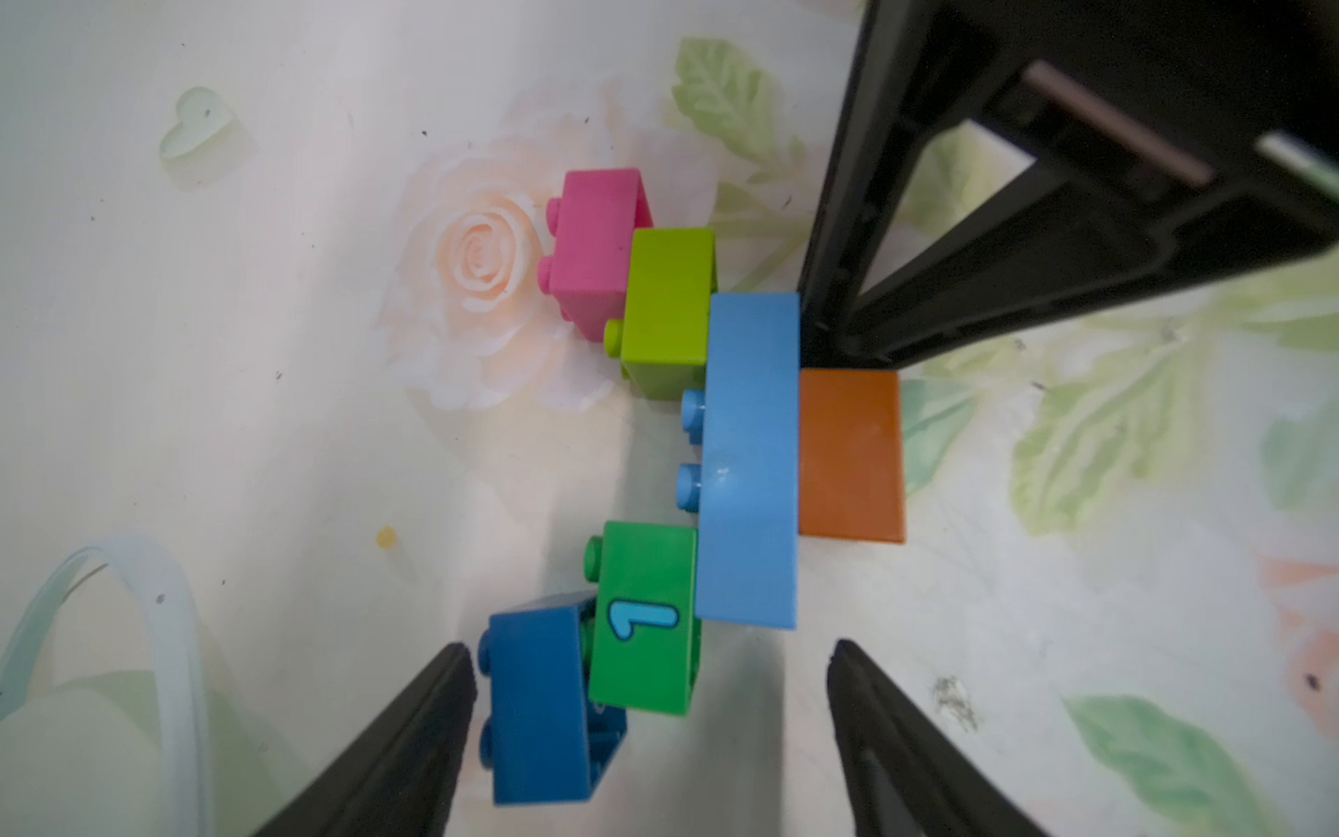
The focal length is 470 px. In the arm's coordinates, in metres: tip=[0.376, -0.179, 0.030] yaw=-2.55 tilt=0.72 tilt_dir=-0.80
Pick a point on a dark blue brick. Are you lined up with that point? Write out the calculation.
Dark blue brick: at (539, 710)
Where the gripper would land if lowered vertically: (656, 670)
Offset right in the image ≈ -0.023 m
Offset up in the image ≈ -0.007 m
Image right, in the arm's axes = (cos(yaw), sin(yaw)) = (cos(-2.55), sin(-2.55)) = (-0.830, -0.558)
Image up, in the arm's axes = (-sin(yaw), cos(yaw)) = (0.558, -0.830)
Move = offset right * image right + offset up * image up = -0.023 * (-0.830, -0.558) + (-0.007) * (0.558, -0.830) = (0.015, 0.019) m
Target = tip + move = (0.376, -0.179) + (0.015, 0.019) = (0.391, -0.160) m
Length of the move = sqrt(0.015^2 + 0.019^2) = 0.024 m
Lined up (within 0.02 m)? 0.024 >= 0.02, so no
